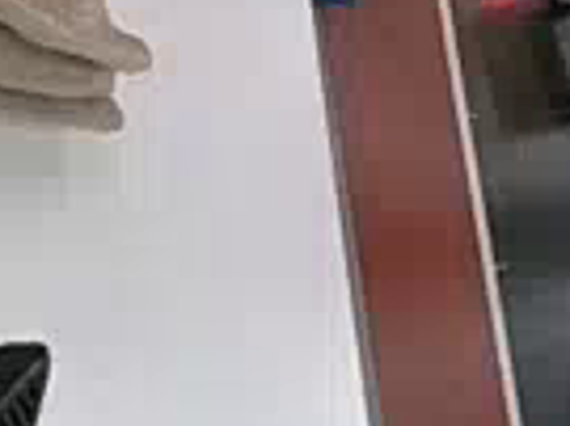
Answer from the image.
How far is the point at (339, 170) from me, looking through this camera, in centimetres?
233 centimetres

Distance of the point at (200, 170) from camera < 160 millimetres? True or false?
False

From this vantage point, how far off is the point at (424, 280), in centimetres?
271 centimetres

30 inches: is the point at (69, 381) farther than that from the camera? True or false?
False

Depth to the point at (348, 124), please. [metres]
2.42 metres

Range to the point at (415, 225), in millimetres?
2718 millimetres

